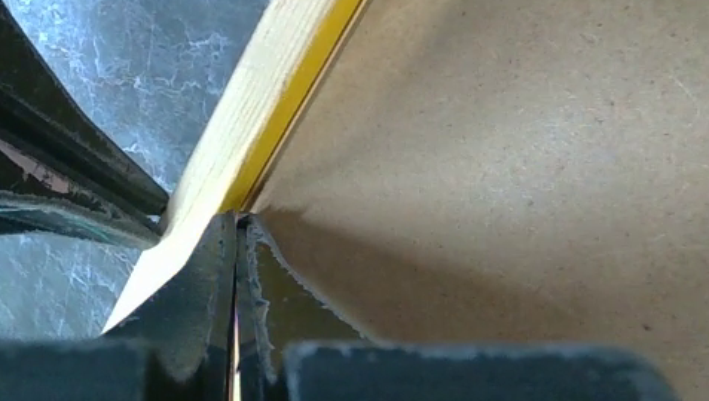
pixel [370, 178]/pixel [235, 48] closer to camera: pixel [370, 178]
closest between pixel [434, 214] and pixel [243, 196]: pixel [434, 214]
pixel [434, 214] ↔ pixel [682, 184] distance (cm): 4
